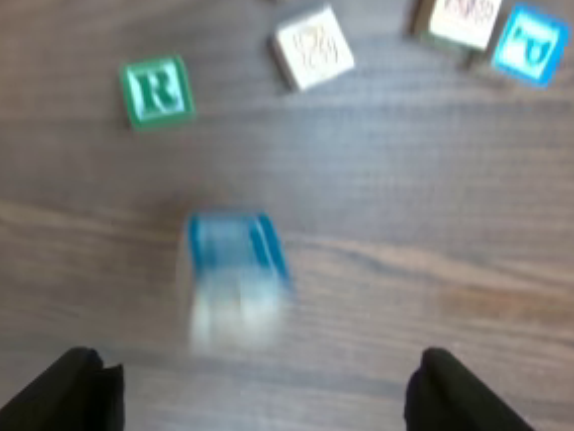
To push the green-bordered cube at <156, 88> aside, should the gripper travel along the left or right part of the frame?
left
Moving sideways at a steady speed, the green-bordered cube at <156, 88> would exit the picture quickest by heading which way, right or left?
left
